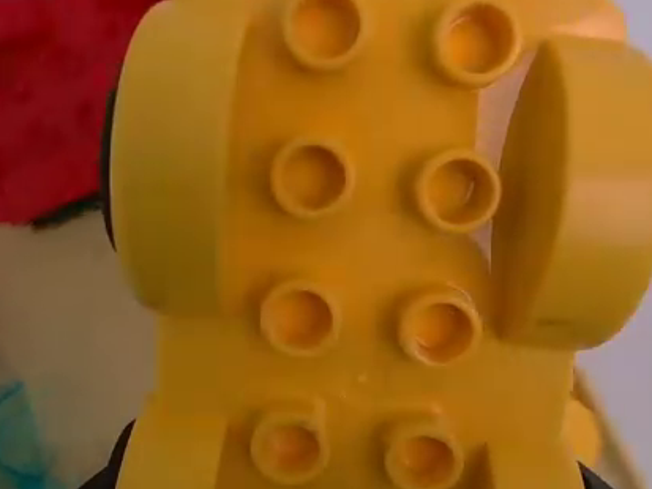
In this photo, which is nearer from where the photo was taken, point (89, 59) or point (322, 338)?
point (322, 338)

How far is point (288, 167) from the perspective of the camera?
0.220ft

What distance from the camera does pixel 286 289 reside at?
0.221 ft

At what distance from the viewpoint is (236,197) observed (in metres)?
0.069

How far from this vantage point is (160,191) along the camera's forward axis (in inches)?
2.38

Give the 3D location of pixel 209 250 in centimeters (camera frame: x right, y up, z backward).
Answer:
(-1.2, -0.1, -6.3)

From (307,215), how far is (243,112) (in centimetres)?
1.4

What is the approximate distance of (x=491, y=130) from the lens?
7.1cm

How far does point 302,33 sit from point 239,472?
5.1 cm

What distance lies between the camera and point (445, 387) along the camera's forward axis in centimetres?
7.2

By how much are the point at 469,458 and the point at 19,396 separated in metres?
0.171

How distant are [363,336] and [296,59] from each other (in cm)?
3.1

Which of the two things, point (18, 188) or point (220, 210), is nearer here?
point (220, 210)

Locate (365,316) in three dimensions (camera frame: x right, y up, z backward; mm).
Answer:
(5, -8, -71)

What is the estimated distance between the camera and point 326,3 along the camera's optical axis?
0.066 metres

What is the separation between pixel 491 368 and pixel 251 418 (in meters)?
0.029

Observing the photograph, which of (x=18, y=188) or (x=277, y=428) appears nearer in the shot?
(x=277, y=428)

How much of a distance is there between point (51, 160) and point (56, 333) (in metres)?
0.062

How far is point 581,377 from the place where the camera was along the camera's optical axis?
21.4cm

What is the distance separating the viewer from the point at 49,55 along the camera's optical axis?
16.4cm

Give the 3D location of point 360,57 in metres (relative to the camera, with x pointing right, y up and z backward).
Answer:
(0.004, 0.020, -0.068)
